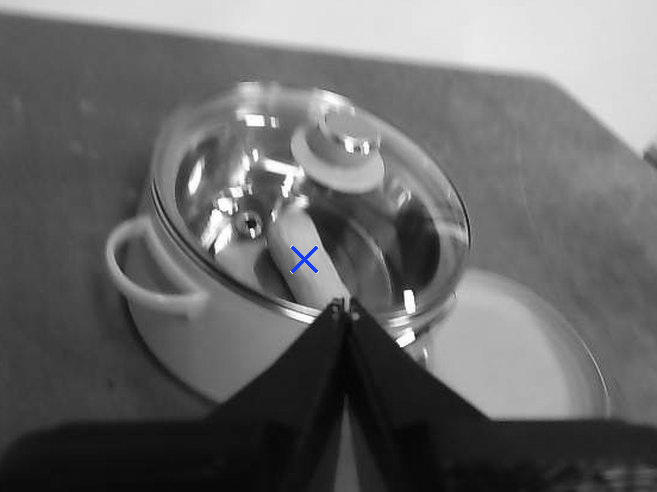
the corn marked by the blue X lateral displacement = Left: 3.1 centimetres
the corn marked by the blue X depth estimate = 41.2 centimetres
